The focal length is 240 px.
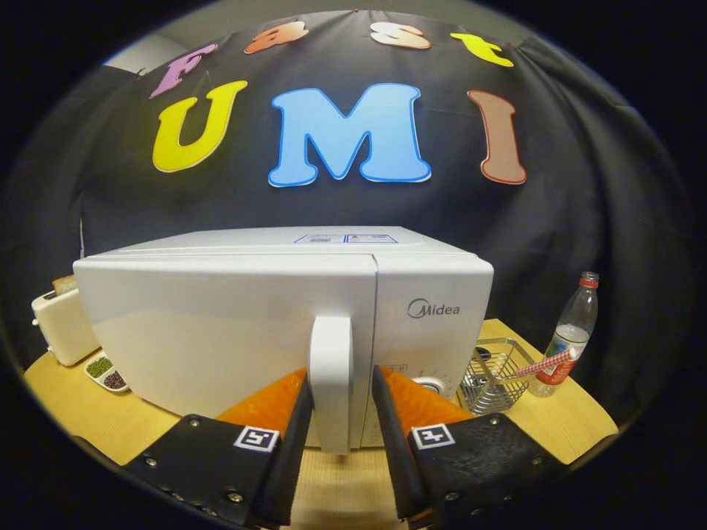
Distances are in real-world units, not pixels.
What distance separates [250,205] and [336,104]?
33.9 cm

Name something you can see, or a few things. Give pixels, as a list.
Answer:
- door handle (331, 383)
- table (88, 412)
- toaster (63, 324)
- wire basket (493, 375)

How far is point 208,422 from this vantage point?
2.42 inches

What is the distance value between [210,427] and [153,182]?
726 mm

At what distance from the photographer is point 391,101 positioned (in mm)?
424

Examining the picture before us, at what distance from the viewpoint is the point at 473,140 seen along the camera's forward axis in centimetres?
43.3

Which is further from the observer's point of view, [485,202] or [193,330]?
[485,202]

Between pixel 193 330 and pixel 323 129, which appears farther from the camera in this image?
pixel 323 129

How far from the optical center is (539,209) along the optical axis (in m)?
0.44

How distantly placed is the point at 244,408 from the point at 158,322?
10.6 cm

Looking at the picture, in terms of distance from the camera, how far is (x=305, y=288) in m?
0.12

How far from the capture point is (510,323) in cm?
50.8

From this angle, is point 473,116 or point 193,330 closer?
point 193,330

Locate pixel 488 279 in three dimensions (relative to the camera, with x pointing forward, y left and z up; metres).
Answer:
(0.123, -0.078, -0.009)

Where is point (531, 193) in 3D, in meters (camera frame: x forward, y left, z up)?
(0.443, -0.432, 0.202)

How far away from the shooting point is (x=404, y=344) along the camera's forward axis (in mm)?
132

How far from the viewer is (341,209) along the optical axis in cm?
49.4

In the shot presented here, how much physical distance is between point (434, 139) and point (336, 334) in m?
0.52
